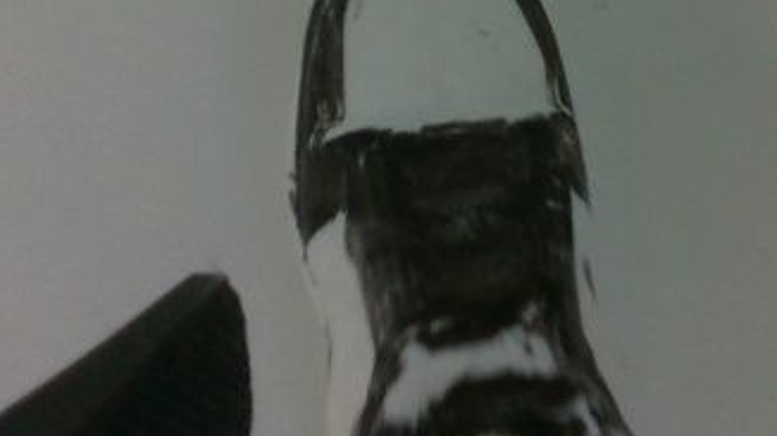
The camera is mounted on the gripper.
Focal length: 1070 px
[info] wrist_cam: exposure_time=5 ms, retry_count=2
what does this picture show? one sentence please it shows an unclear, streaky black and whitish shape on a plain pale grey surface, with a dark gripper finger at the lower left.
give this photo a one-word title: monochrome
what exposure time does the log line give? the log line gives an exposure time of 5 ms.
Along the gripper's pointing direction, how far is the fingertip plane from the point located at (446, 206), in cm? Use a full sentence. The remaining forward travel before the fingers are even with the point located at (446, 206) is 5.0 cm.
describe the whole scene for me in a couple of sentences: a blurry black and pale shape with a rounded outline runs down the middle of a plain grey-white surface, and it's hard to tell what it is. a dark gripper finger pokes in from the lower left corner.
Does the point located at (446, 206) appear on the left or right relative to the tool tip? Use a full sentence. The lateral correction needed for the point located at (446, 206) is to the left.
